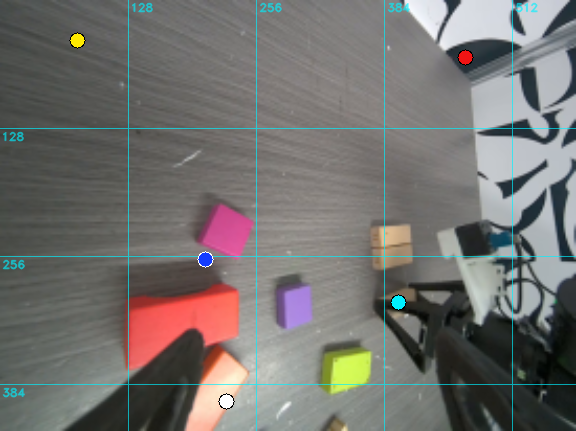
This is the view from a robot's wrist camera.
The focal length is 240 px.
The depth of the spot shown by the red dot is 22.0 inches.
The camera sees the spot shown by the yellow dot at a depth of 6.3 inches.
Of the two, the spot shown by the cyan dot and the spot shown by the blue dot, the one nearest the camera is the spot shown by the blue dot.
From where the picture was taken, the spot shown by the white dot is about 7.1 inches away.
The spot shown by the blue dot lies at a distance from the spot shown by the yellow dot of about 5.9 inches.
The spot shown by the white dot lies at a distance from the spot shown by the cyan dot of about 7.2 inches.
